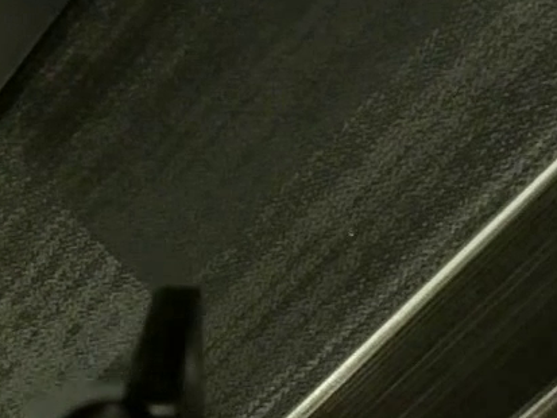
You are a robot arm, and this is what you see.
> For this image, is the spot at pixel 176,89 less than 200cm away from the camera? Write 1 for yes and 0 for no.
1
> How far into the scene is the spot at pixel 451,124, counting from the camera? (in cm)
104.1
> In this picture, how far from the camera is the spot at pixel 278,165? (in cm)
108.2
